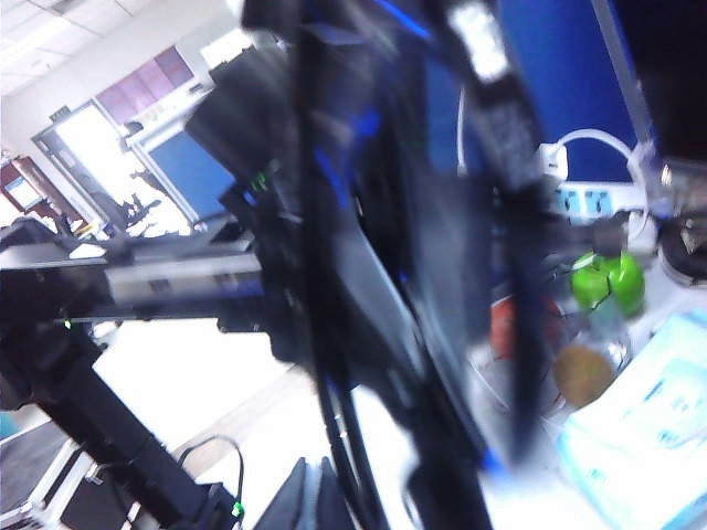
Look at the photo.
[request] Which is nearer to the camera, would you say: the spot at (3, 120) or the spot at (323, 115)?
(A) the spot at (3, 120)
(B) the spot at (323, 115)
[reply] B
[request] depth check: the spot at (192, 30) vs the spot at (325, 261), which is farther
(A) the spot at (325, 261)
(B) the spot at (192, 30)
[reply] B
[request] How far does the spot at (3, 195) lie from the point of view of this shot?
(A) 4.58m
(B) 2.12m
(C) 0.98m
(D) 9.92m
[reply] A
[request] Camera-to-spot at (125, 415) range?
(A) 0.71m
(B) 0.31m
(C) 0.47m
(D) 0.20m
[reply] C
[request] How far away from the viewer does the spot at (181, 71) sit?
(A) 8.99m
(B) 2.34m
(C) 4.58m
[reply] C
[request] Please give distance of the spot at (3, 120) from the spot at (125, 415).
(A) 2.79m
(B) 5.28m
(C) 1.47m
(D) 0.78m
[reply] B
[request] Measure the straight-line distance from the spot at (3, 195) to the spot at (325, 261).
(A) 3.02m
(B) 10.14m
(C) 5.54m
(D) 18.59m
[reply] C
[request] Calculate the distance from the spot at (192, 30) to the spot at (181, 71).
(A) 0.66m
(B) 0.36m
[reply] B
